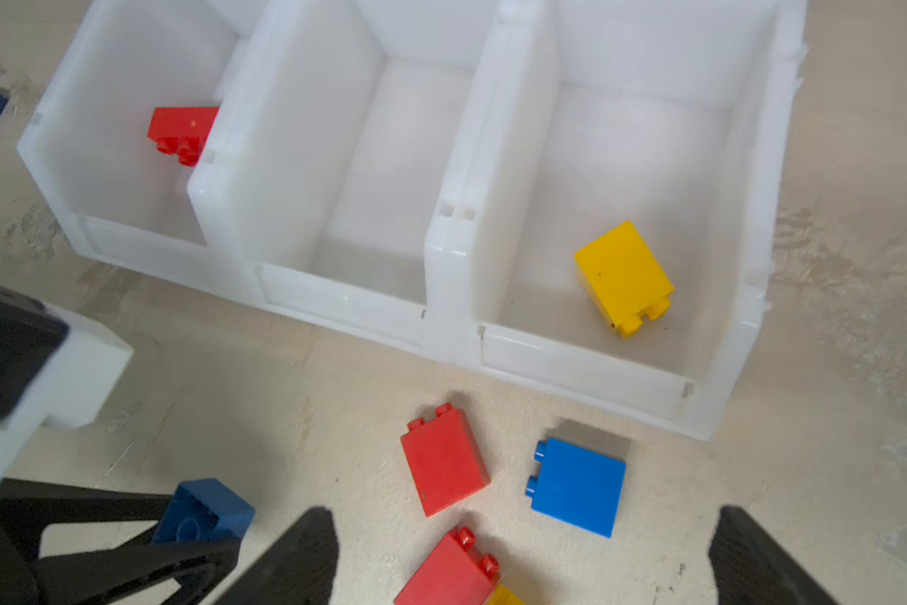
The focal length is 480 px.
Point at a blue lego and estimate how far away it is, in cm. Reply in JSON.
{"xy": [576, 486], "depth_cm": 22.2}
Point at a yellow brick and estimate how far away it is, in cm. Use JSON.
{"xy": [624, 278], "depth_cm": 22.3}
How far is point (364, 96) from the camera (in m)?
0.30
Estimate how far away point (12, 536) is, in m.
0.17
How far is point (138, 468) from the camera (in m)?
0.28
